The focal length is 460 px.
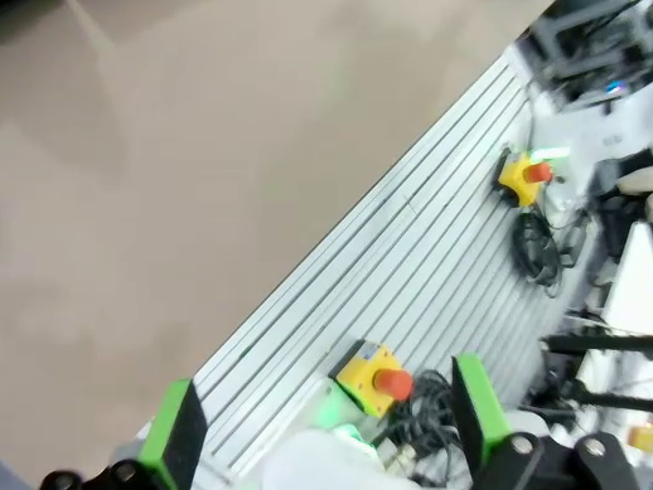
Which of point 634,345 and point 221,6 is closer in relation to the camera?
point 221,6

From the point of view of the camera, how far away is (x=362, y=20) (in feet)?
1.67

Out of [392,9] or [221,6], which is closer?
[221,6]

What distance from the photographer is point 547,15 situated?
218.5 cm

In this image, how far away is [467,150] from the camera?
802 millimetres

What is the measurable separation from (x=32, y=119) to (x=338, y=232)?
426mm

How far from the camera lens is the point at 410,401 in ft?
2.21

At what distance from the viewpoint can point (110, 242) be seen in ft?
1.15

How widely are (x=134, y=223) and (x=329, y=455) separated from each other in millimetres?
359

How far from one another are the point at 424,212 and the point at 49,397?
59.7 centimetres

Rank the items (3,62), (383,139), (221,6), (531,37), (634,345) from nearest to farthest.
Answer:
(3,62)
(221,6)
(383,139)
(634,345)
(531,37)

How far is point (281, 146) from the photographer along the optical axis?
17.39 inches

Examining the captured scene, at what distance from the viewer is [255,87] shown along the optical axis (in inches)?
16.85

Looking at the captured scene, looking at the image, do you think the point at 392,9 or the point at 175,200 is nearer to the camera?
the point at 175,200

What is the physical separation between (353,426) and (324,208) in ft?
1.10

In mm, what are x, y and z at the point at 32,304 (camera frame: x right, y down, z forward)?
(-234, 47, 310)

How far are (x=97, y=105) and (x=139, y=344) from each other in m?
0.21

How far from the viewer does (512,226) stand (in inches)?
34.06

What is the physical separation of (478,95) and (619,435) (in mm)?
951

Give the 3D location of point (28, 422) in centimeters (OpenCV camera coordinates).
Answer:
(-24.4, 14.5, 29.9)

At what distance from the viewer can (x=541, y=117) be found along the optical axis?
0.88 m

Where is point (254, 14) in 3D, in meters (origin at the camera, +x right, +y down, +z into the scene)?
(-0.074, -0.239, 0.430)

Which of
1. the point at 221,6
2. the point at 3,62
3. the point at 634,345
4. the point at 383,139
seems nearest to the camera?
the point at 3,62
